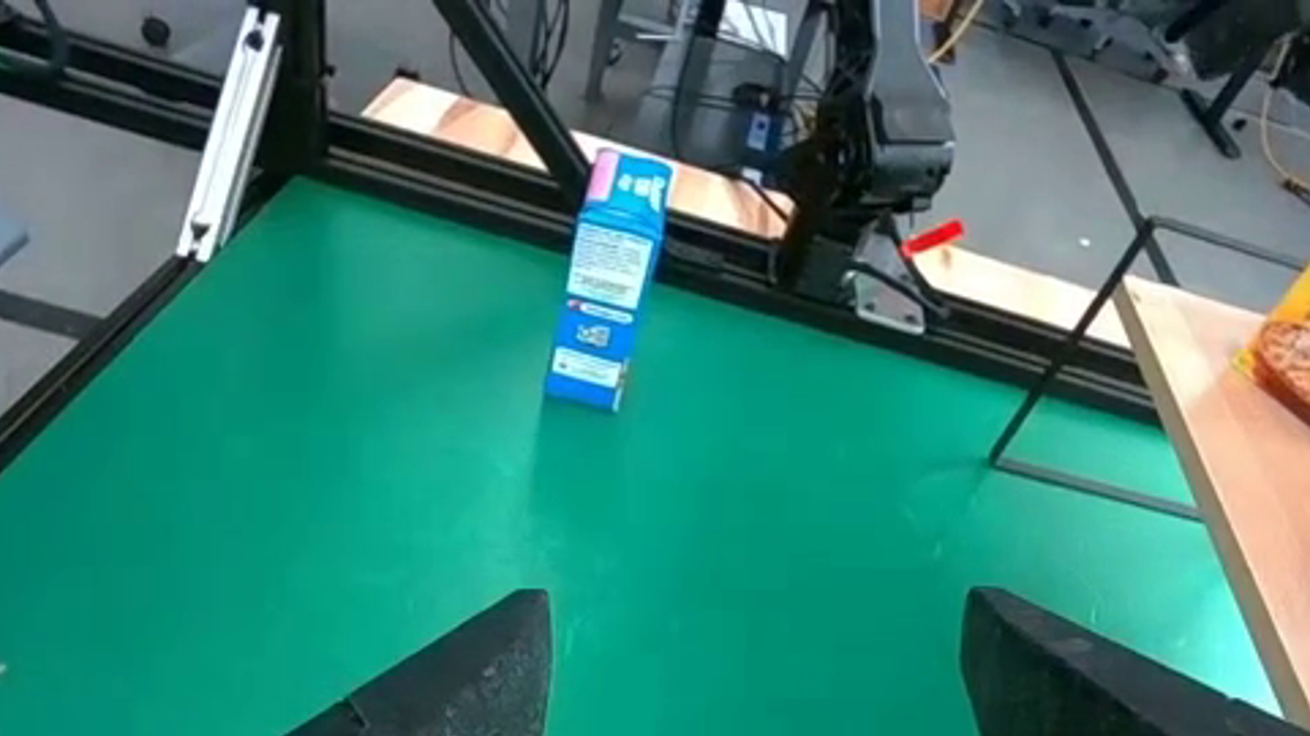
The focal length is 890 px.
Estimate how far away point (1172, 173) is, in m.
3.395
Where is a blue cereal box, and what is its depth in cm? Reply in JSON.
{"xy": [619, 235], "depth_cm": 42.9}
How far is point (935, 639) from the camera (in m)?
0.459
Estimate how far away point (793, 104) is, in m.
2.373
